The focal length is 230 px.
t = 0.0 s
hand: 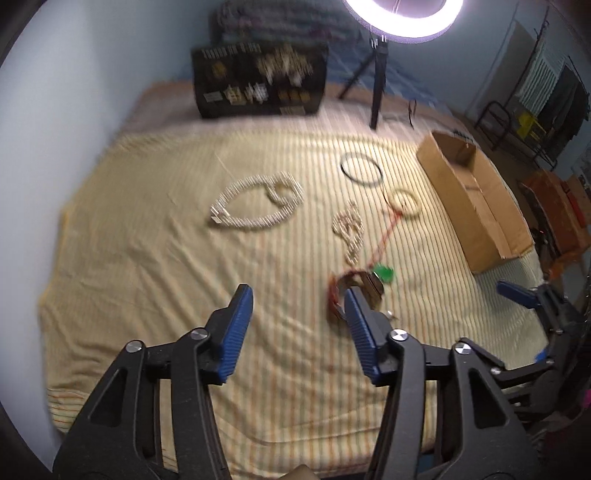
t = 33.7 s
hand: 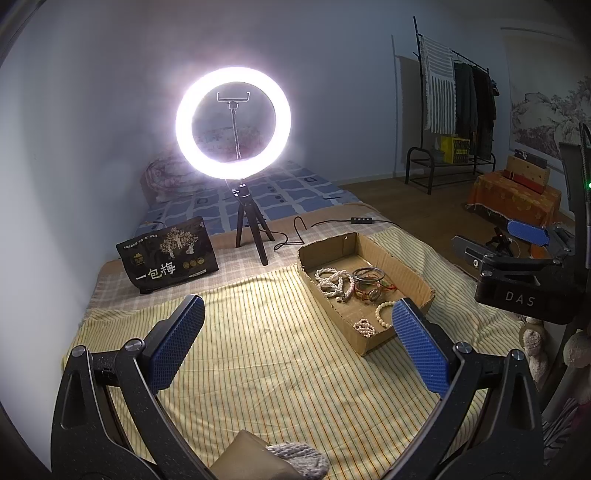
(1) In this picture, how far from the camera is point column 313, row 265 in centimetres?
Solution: approximately 52.2 centimetres
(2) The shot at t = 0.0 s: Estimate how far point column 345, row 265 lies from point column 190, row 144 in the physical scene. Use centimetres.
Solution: approximately 29.6 centimetres
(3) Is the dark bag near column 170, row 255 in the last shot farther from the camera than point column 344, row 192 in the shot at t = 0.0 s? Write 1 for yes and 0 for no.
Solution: 1
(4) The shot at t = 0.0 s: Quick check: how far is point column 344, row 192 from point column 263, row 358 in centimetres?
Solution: approximately 23.3 centimetres
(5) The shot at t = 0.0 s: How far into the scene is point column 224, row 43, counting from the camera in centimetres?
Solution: approximately 26.0 centimetres
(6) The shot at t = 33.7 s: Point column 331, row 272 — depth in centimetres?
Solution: approximately 49.6 centimetres
